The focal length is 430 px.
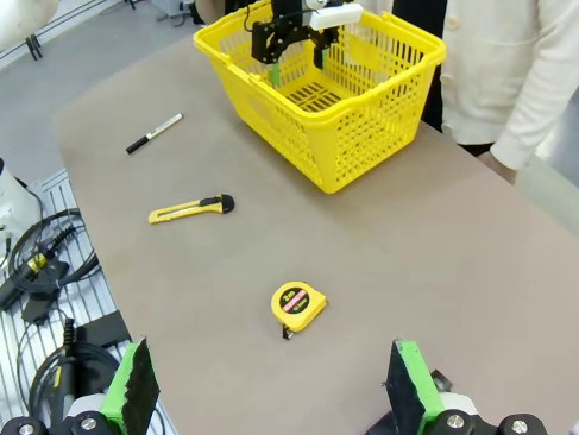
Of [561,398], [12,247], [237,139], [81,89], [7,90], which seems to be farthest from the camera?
[7,90]

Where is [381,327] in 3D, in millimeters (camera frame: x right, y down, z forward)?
(115, 137, 521)

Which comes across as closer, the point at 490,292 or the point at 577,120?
the point at 490,292

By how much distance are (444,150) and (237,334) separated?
44.2 centimetres

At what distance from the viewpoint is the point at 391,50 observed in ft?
2.108

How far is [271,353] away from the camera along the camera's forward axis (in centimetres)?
52.2

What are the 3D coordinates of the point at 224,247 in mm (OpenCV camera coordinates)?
(-97, 45, 633)

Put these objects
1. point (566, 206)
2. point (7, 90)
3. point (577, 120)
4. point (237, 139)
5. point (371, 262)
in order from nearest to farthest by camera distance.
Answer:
point (371, 262) → point (237, 139) → point (566, 206) → point (577, 120) → point (7, 90)

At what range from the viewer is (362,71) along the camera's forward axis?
73.1cm

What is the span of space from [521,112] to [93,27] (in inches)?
156.46

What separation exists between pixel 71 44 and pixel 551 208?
3.871m

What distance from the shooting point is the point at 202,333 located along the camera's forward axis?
1.810 feet

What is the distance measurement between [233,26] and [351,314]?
20.32 inches

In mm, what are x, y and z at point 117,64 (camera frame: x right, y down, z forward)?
(-1263, -1133, 2875)

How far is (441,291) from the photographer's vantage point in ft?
1.757

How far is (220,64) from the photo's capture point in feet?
2.107

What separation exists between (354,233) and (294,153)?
15.2cm

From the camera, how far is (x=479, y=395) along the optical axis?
44.4cm

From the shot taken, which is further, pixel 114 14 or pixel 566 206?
pixel 114 14

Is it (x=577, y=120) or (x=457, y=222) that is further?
(x=577, y=120)

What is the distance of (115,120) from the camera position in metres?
0.890

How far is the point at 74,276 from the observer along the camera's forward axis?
2.585 ft

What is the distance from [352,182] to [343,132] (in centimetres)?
14.9
